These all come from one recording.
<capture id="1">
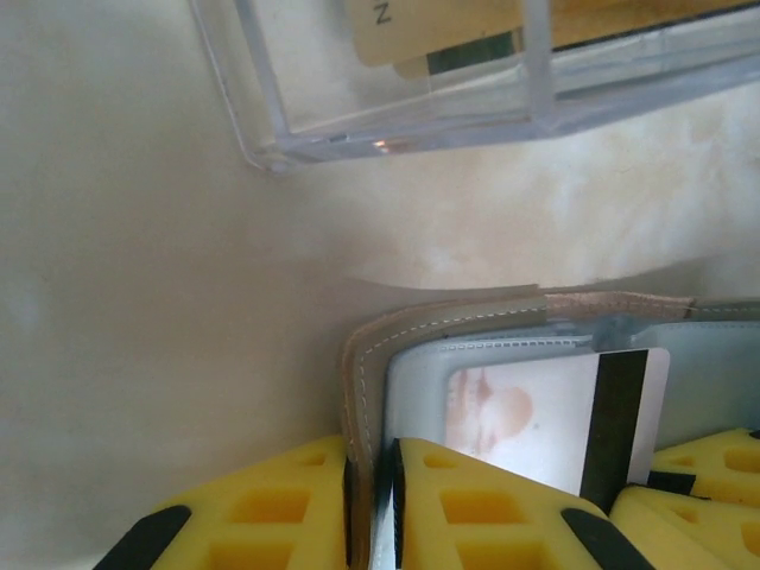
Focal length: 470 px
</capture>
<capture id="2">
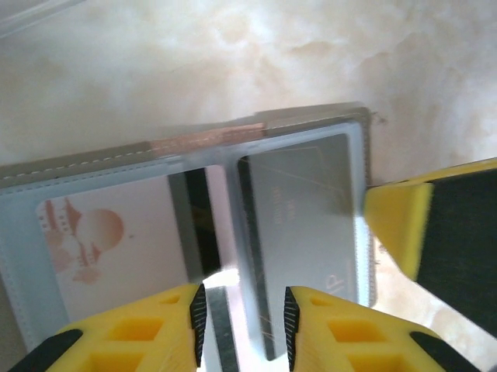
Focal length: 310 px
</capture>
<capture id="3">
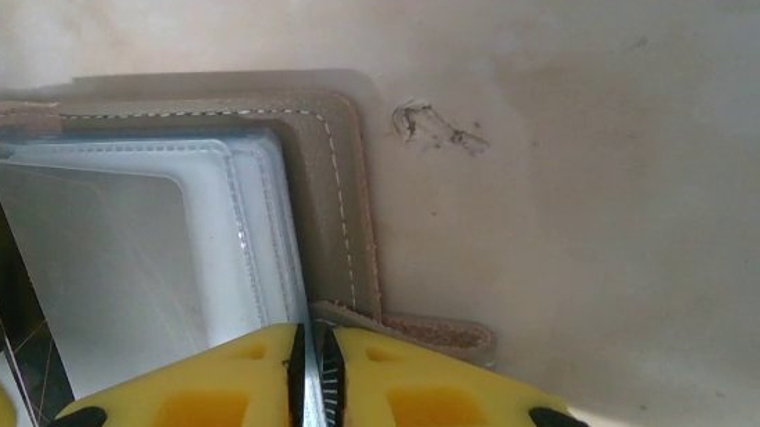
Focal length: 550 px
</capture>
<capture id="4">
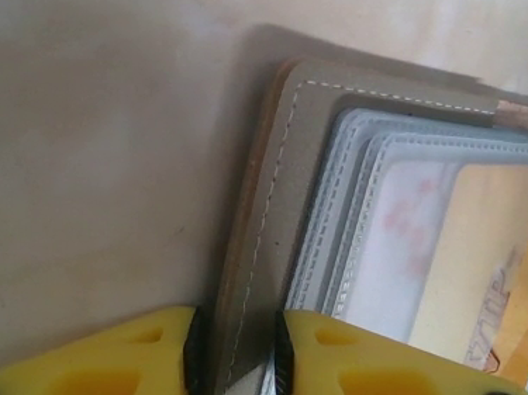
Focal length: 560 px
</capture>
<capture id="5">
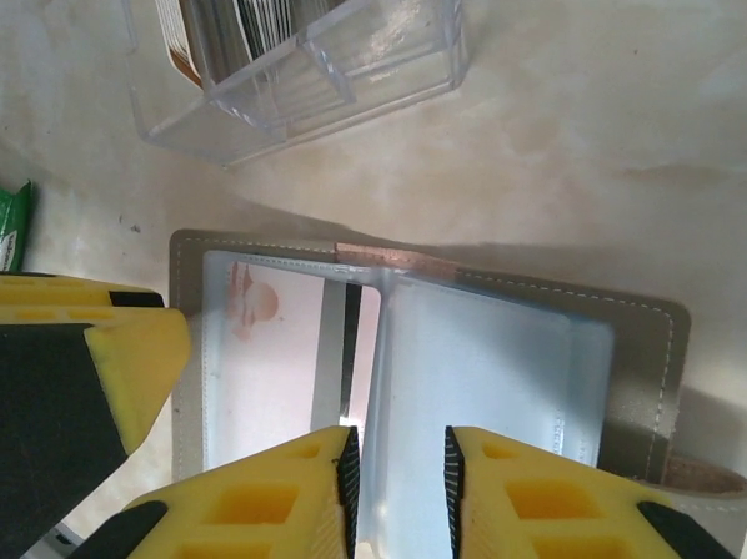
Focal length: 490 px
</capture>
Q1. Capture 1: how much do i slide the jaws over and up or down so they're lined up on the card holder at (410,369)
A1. 0.7 cm to the right / 1.5 cm up

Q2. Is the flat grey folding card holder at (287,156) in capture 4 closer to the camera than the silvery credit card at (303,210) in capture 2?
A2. yes

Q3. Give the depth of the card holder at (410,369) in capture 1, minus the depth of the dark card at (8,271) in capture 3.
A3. -2.9 cm

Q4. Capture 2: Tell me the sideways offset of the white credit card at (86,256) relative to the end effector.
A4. 4.6 cm to the left

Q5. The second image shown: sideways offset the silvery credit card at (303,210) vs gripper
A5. 2.2 cm to the right

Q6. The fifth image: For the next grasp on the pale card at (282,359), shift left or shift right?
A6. left

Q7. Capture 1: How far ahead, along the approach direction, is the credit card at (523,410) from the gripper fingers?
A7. 1.5 cm

